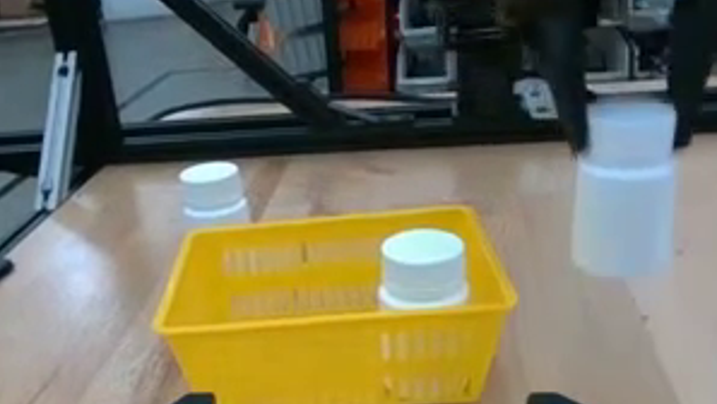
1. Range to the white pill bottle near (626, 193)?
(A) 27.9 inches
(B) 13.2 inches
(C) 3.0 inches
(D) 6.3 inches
B
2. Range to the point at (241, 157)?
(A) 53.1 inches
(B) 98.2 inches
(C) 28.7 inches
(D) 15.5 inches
C
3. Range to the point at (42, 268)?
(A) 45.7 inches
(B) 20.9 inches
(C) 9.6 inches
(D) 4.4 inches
B
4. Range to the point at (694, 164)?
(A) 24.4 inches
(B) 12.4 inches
A
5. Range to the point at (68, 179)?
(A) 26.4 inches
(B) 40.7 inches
A
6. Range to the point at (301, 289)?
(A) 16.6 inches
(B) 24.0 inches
A
